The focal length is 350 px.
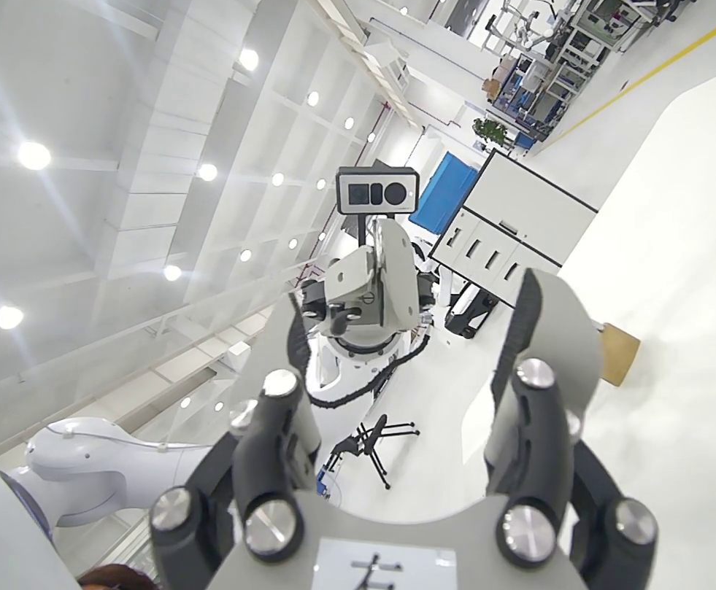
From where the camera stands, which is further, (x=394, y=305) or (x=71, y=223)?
(x=71, y=223)

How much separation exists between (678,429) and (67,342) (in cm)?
471.5

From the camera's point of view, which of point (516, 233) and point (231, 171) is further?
point (231, 171)

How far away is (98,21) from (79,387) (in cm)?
360.2

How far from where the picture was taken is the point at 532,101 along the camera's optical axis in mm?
4762

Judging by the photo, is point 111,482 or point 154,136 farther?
point 154,136

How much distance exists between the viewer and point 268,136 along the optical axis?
4436mm

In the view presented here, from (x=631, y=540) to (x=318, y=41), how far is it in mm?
5273

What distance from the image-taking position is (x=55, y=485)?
0.423 meters

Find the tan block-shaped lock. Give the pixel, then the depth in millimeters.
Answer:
[620, 354], 270 millimeters

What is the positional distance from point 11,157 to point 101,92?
0.860 metres

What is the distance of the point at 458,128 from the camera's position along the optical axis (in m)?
5.721

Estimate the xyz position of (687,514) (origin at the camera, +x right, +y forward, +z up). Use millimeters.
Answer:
(174, 161, -117)

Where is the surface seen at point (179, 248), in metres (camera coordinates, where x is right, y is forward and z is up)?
(-2.157, 4.349, 0.573)

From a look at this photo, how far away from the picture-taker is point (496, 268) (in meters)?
1.914

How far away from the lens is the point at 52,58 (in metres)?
2.499

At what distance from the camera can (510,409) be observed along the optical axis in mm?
79

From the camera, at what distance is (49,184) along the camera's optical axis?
289.0 centimetres
